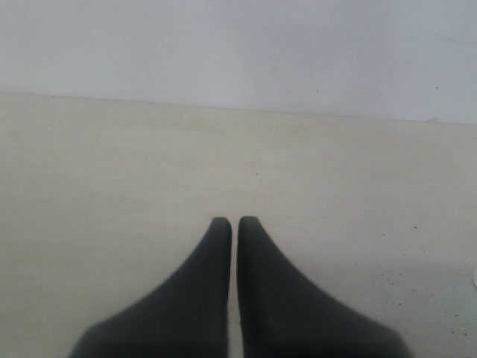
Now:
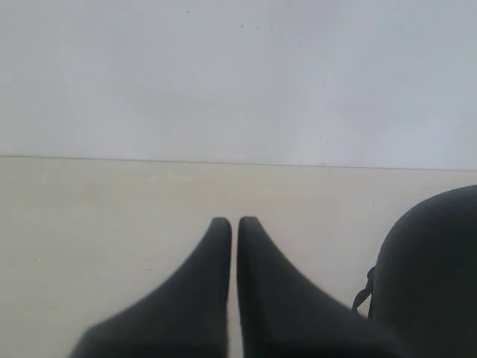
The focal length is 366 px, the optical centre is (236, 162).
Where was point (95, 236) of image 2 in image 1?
[200, 149]
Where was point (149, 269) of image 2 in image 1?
[256, 173]
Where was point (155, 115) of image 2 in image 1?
[261, 48]
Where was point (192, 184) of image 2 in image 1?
[293, 125]
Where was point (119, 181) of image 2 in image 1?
[221, 119]
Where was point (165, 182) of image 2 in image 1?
[266, 122]
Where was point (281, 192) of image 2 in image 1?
[391, 135]
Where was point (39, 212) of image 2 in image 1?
[147, 132]
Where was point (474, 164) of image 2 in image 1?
out of view
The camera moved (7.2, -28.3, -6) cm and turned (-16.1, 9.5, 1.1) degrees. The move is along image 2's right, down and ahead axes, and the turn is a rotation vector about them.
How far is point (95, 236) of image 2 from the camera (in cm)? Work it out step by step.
In image 1: (200, 149)
Lens distortion: small
Without the rotation = (200, 149) rotated by (16.1, -9.5, -1.1) degrees = (132, 41)
Parallax in y = 41 - 236 = -195 px
Pixels from centre = 41 - 162 = -121 px
Depth = (focal length * move down - pixels from centre * move ahead) / parallax = (366 * (-28.3) - (-121) * (-6)) / (-195) = (-10357.8 - 726) / (-195) = -11083.8 / (-195) = 56.8 cm
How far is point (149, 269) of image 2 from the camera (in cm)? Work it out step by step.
In image 1: (256, 173)
Lens distortion: small
Without the rotation = (256, 173) rotated by (16.1, -9.5, -1.1) degrees = (194, 68)
Parallax in y = 68 - 269 = -201 px
Pixels from centre = 68 - 162 = -94 px
Depth = (focal length * move down - pixels from centre * move ahead) / parallax = (366 * (-28.3) - (-94) * (-6)) / (-201) = (-10357.8 - 564) / (-201) = -10921.8 / (-201) = 54.3 cm
